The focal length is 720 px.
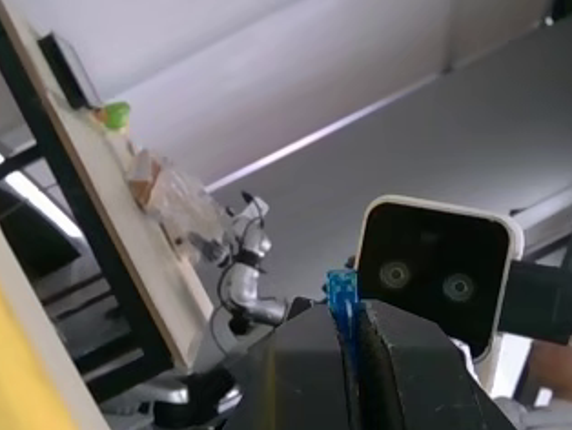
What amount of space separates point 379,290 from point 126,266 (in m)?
1.18

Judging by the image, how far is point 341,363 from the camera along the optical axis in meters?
0.08

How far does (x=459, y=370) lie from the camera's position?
7.4 cm

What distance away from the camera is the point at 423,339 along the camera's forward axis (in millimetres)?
80

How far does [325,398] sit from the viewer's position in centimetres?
6.9

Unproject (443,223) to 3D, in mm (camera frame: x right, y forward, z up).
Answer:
(43, 201, -2)

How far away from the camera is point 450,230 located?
20.0cm

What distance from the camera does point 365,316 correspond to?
0.09 m

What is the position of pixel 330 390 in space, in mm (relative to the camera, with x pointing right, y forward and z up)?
(4, 71, -18)

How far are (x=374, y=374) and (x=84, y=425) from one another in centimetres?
58.3

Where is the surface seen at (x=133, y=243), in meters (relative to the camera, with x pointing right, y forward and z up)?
(-0.317, 1.452, -0.057)

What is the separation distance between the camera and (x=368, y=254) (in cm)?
20.7

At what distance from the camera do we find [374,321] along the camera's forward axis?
0.288 feet

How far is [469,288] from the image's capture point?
198 millimetres
